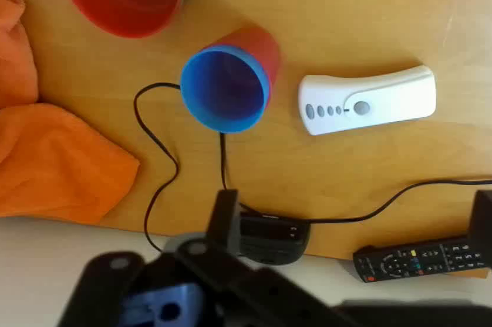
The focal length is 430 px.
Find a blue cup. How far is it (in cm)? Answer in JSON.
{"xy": [225, 88], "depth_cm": 42.7}
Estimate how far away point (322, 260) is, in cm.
58.9
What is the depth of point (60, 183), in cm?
53.3
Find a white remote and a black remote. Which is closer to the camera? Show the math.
White remote: at (369, 101), depth ≈ 40.8 cm
Black remote: at (418, 259), depth ≈ 51.4 cm
Comparison: 40.8 < 51.4
Answer: white remote
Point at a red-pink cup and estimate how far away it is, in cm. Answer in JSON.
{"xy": [266, 51], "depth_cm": 39.0}
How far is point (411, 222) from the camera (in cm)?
51.9
